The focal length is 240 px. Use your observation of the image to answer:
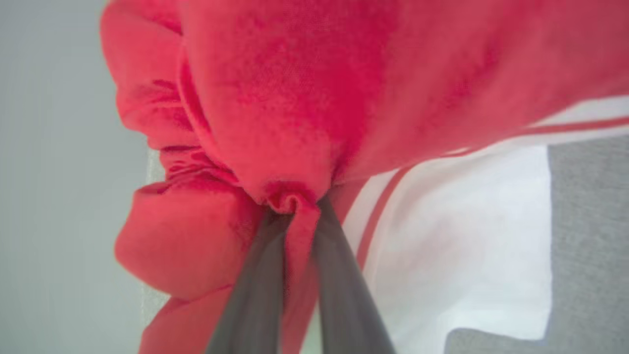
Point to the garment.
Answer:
[295, 98]

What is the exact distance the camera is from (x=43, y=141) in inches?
8.59

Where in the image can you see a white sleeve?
[457, 246]

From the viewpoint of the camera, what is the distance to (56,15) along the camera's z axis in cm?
20.2
